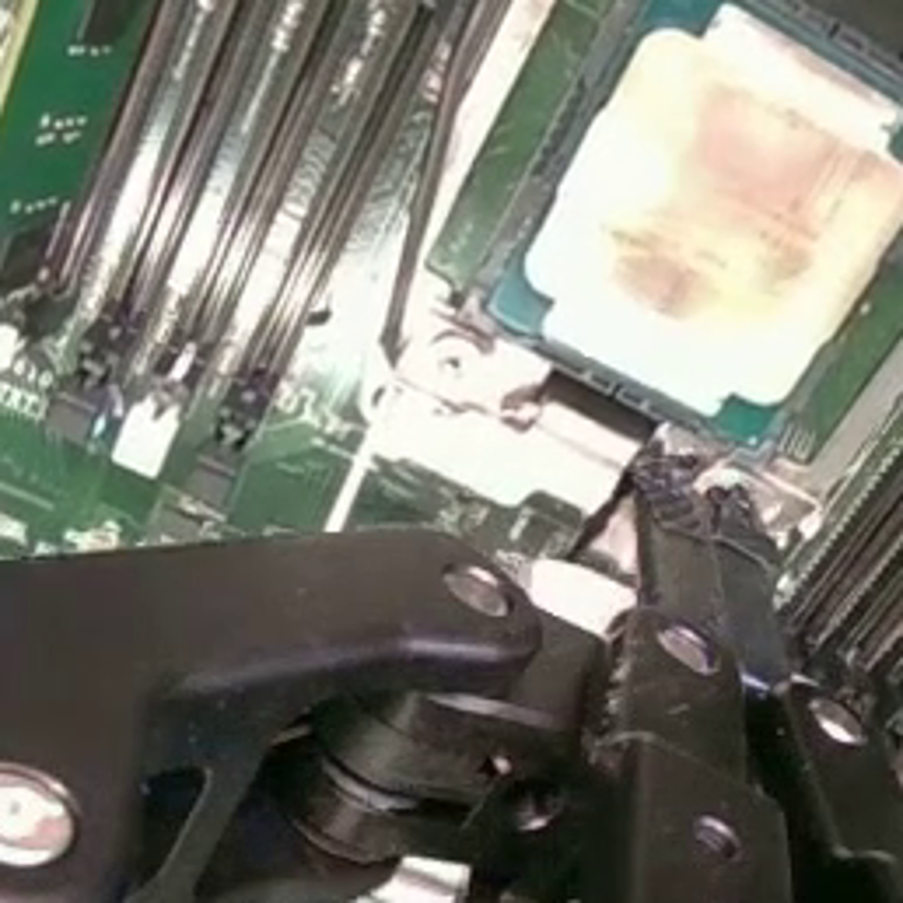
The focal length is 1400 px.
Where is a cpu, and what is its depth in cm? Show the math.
Position in the image: (712, 197)
Edges: (638, 383), (811, 51)
Apparent size = sqrt((811 - 638)^2 + (383 - 51)^2) = 374 px
Actual size ≈ 4.9 cm
Distance from the camera = focal length * actual size / apparent size = 1400 * 4.9 / 374 = 18.3 cm
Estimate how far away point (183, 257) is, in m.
0.194
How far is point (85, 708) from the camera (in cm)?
7.9
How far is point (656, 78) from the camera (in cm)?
17.6
